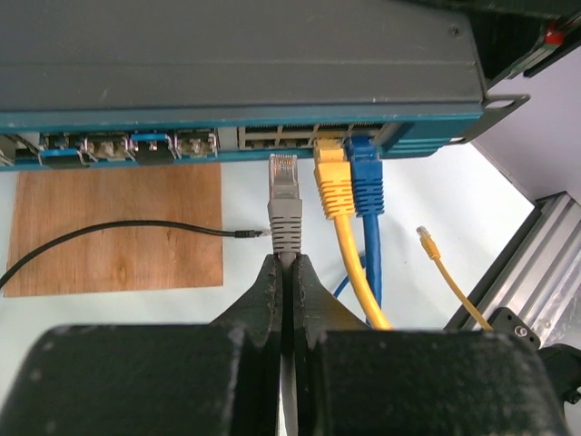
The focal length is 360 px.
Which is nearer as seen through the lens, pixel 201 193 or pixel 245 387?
pixel 245 387

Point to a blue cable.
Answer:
[365,181]

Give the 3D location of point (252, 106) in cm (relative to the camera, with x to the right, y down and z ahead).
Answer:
(-1.4, -3.9, 12.2)

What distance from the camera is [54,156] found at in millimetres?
118

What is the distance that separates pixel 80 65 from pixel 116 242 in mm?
309

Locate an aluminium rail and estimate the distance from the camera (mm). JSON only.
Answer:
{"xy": [536, 263], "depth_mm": 498}

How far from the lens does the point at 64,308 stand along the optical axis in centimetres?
37.4

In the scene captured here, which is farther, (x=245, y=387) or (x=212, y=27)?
(x=212, y=27)

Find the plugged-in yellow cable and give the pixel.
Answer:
(334, 181)

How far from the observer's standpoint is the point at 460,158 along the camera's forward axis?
512 mm

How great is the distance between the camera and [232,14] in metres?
0.127

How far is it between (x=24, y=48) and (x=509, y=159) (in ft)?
2.026

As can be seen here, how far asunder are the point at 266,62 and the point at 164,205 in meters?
0.318

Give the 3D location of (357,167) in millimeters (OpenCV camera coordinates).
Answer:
(26, -22, 147)

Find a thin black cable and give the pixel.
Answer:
[89, 229]

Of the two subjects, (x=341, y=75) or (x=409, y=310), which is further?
(x=409, y=310)

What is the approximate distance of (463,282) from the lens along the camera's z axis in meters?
0.474

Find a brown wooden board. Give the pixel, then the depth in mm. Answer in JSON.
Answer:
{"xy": [118, 263], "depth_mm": 385}

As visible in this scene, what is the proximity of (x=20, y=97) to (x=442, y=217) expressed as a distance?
0.477 meters

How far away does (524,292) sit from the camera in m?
0.484

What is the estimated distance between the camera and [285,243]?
135 mm

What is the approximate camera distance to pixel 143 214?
400mm
